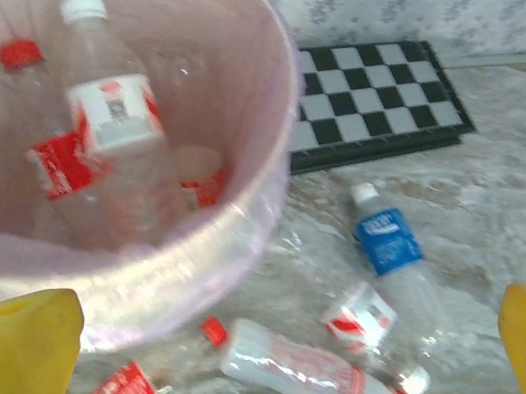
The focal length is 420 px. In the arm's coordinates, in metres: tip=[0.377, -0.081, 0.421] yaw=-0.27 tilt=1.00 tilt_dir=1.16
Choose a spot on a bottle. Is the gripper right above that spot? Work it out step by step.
Bottle: at (115, 110)
Spot straight below the gripper: (208, 379)
Offset right in the picture ≈ -0.093 m
Offset up in the picture ≈ 0.162 m
Picture right, in the arm's axes = (cos(yaw), sin(yaw)) = (cos(-0.27), sin(-0.27)) = (0.964, -0.267)
Picture up, in the arm's axes = (-sin(yaw), cos(yaw)) = (0.267, 0.964)
Move = offset right * picture right + offset up * picture up = -0.093 * (0.964, -0.267) + 0.162 * (0.267, 0.964) = (-0.046, 0.181) m
Target = tip + move = (0.377, -0.081) + (-0.046, 0.181) = (0.331, 0.100) m
Length of the move = sqrt((-0.046)^2 + 0.181^2) = 0.187 m
Lined up (within 0.02 m)? 0.187 >= 0.02, so no
